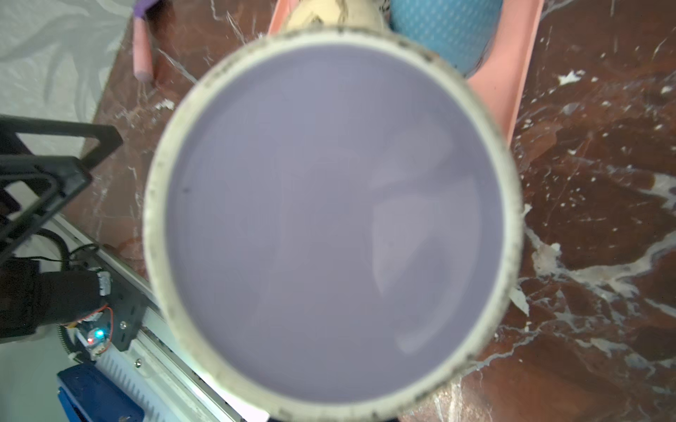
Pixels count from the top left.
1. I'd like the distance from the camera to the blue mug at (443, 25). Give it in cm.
Its depth is about 16.0 cm.
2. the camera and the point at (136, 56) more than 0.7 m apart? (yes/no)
No
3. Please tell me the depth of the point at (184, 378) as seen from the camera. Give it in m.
Roughly 0.275 m from the viewpoint.
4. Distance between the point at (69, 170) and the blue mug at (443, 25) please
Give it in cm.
Around 24.0 cm, point to point.
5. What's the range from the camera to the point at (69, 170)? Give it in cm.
12.9 cm.
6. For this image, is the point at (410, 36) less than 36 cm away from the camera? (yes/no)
Yes
